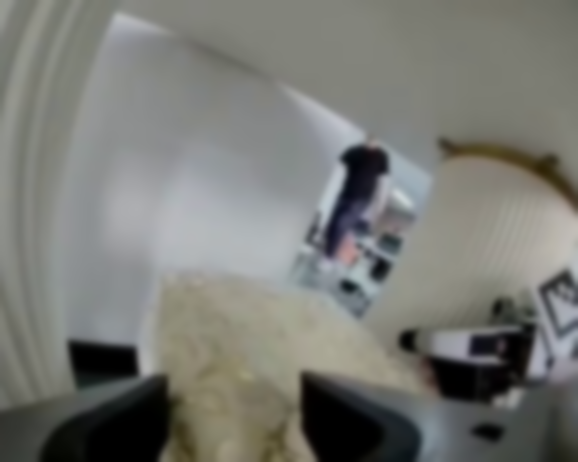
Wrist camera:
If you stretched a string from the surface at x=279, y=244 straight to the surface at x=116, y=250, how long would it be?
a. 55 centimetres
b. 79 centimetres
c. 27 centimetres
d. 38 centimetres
d
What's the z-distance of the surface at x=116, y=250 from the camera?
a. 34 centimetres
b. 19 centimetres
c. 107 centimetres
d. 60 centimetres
a
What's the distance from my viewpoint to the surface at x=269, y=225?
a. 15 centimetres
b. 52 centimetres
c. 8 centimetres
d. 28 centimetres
b
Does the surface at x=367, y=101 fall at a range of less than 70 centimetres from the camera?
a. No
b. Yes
b
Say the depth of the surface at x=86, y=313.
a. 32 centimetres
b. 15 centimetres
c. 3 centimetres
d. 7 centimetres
a
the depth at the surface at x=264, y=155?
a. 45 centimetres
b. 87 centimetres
a
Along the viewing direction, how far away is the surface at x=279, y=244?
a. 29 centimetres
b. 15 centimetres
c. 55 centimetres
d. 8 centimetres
c
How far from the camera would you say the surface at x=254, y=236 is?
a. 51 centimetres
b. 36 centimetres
a
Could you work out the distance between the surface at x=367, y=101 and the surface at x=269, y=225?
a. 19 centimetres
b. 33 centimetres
b
